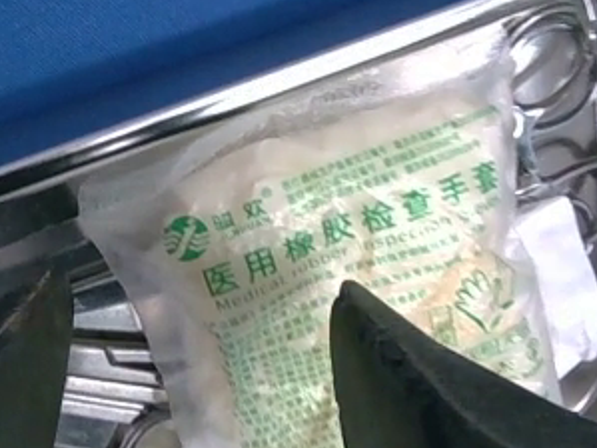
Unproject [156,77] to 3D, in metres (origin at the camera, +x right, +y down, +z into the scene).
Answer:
(-0.029, -0.030, 0.155)

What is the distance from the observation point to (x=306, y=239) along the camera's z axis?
0.161 meters

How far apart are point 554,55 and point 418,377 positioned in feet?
0.395

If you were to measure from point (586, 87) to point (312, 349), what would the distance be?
0.095m

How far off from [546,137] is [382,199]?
0.059 m

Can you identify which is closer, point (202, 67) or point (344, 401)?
point (344, 401)

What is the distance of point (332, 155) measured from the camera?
16.4 cm

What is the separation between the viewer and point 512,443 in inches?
2.91

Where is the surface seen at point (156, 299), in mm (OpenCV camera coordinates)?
(-30, 16, 165)

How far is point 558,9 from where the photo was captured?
0.186 metres

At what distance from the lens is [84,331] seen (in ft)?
0.557

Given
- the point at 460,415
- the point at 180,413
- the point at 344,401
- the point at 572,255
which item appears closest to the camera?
the point at 460,415

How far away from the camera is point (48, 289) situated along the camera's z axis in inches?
5.04

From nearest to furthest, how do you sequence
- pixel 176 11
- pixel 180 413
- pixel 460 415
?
pixel 460 415, pixel 176 11, pixel 180 413

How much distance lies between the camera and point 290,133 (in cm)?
16.5

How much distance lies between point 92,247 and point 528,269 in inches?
3.99

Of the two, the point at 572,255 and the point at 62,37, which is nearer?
the point at 62,37

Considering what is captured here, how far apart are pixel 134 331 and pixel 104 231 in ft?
0.088

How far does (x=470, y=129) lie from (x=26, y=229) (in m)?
0.097

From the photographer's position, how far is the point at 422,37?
0.416 ft

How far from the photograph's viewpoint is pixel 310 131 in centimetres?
16.6

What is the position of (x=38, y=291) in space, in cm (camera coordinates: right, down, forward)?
(-4.3, 1.1, 12.5)
